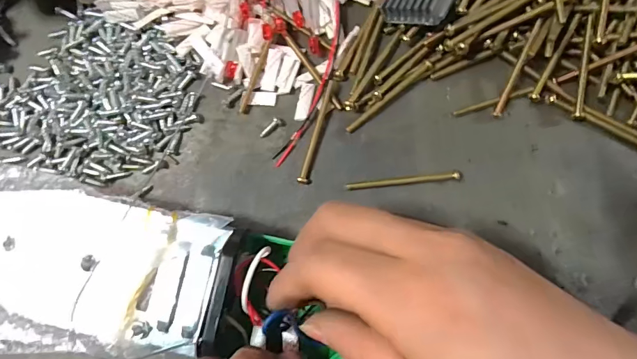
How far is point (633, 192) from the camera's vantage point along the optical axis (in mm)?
209

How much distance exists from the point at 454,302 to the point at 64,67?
23.3cm

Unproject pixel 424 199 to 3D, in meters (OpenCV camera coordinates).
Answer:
(0.055, 0.010, 0.212)

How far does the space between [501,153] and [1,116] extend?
27.7cm

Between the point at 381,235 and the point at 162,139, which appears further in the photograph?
the point at 162,139

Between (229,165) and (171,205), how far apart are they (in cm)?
3.7

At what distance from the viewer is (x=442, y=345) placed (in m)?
0.117

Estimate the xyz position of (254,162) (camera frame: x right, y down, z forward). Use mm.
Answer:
(-35, -9, 216)

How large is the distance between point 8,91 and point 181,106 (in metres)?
0.102

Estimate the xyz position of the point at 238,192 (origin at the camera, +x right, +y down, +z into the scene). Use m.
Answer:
(-0.044, 0.007, 0.215)

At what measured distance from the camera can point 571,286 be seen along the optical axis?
20.3 cm

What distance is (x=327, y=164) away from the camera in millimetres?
213

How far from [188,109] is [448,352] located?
0.564ft

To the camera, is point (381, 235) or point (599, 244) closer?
point (381, 235)

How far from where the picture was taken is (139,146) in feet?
0.700

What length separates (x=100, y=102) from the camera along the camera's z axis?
21.2 centimetres

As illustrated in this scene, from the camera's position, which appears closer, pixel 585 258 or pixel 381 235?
pixel 381 235

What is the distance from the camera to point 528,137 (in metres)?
0.215

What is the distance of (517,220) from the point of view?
20.8 centimetres

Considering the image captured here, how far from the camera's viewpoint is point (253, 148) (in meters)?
0.218

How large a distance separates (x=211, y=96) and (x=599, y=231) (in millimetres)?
215
